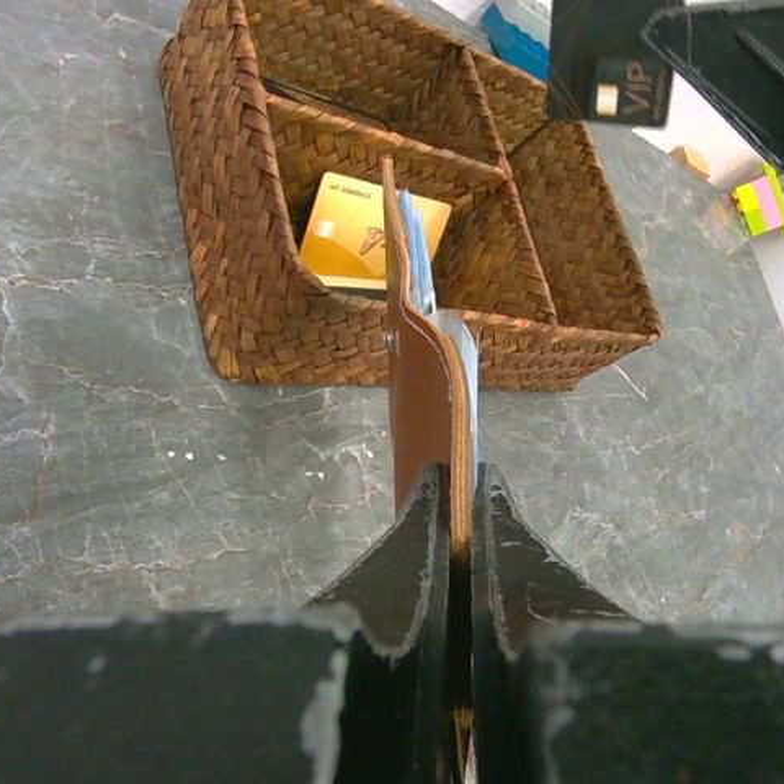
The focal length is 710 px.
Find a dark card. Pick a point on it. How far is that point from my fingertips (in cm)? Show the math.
Where the fingertips would meet: at (464, 482), depth ≈ 14.9 cm
Dark card: at (608, 77), depth ≈ 29.7 cm
Ahead = object depth - fingertip depth = 29.7 - 14.9 = 14.8 cm
Right of the fingertips ≈ 5.9 cm
Down from the fingertips ≈ -15.2 cm
Total distance = √(ahead² + right² + down²) = √(14.8² + 5.9² + (-15.2)²) = 22.0 cm
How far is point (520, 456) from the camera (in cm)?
42.3
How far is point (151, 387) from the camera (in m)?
0.29
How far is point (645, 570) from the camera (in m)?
0.46
